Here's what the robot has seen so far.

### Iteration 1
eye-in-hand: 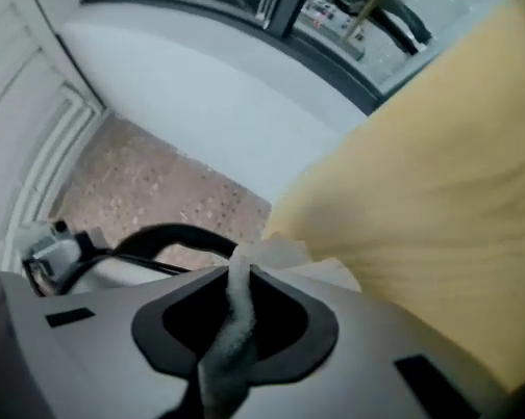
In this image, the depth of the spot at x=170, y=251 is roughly 1.268 m.
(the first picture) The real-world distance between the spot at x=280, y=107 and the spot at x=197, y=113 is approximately 0.487 m.
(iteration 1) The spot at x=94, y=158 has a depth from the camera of 1.027 m.

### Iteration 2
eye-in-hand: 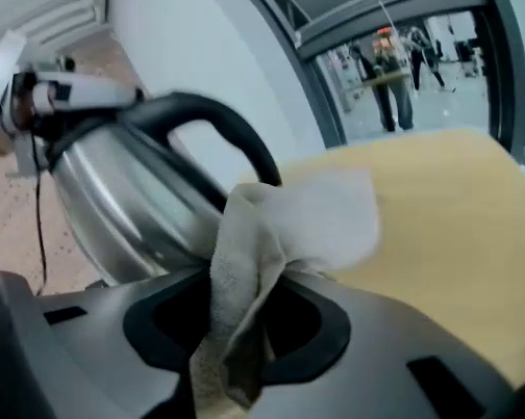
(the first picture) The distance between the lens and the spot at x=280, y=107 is 0.492 m.
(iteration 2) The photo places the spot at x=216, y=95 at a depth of 0.634 m.
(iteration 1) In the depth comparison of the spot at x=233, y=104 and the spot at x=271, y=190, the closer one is the spot at x=233, y=104.
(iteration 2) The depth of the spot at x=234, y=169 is 0.984 m.
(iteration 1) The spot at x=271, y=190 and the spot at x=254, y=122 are 0.720 m apart.
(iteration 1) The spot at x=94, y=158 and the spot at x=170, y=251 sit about 1.297 m from each other.
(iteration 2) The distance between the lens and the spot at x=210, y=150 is 0.996 m.
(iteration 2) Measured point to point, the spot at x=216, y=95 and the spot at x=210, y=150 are 0.421 m apart.
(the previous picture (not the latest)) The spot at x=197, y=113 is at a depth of 0.700 m.
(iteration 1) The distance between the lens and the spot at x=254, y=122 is 0.615 m.
